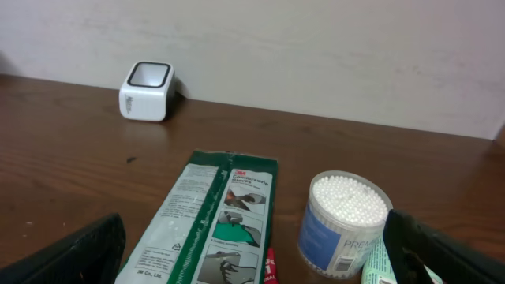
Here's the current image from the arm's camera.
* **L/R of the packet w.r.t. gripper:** Left.
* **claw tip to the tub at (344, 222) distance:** 162 millimeters.
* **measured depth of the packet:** 279 millimeters.
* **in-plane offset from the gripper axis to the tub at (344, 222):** 84 millimeters to the right, 90 millimeters down.
